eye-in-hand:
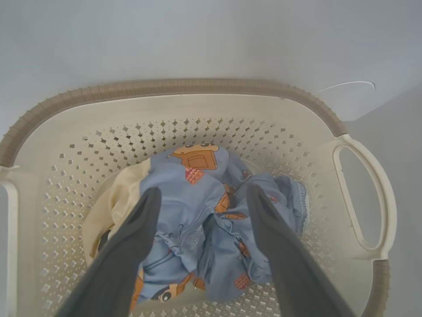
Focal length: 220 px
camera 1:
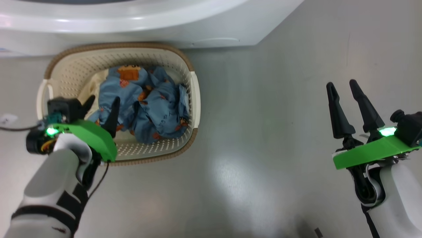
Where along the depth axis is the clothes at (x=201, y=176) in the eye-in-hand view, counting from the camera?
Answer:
about 0.215 m
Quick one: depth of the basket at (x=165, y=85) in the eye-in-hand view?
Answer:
about 0.185 m
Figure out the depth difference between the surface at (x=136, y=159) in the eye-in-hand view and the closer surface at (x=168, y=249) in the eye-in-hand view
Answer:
about 0.074 m
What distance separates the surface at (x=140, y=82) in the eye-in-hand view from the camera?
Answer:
about 0.175 m
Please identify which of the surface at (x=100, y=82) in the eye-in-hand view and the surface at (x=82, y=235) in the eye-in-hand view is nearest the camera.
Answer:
the surface at (x=100, y=82) in the eye-in-hand view
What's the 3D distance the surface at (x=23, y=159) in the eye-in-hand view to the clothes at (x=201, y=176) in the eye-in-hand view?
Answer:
about 0.142 m
